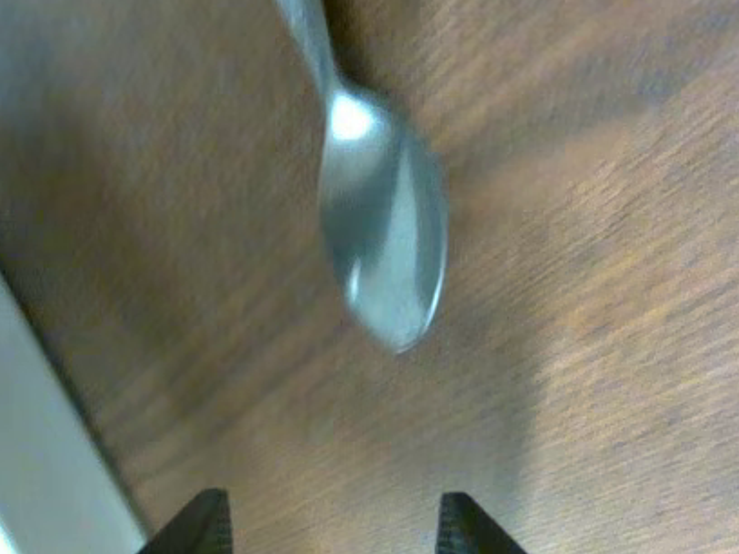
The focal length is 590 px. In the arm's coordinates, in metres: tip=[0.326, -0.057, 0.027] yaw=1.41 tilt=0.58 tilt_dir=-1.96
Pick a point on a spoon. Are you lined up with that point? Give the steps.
Spoon: pixel (379, 185)
Going straight down, the gripper lands at: (421, 423)
Gap right in the picture ~ -0.010 m
Gap up in the picture ~ 0.049 m
Picture right, in the arm's axes = (cos(yaw), sin(yaw)) = (cos(1.41), sin(1.41)) = (0.160, 0.987)
Picture up, in the arm's axes = (-sin(yaw), cos(yaw)) = (-0.987, 0.160)
Move = gap right * picture right + gap up * picture up = -0.010 * (0.160, 0.987) + 0.049 * (-0.987, 0.160) = (-0.050, -0.002) m
Target = tip + move = (0.326, -0.057) + (-0.050, -0.002) = (0.276, -0.059) m
Length of the move = sqrt((-0.050)**2 + (-0.002)**2) = 0.050 m
Lined up (within 0.02 m)? 0.050 >= 0.02, so no
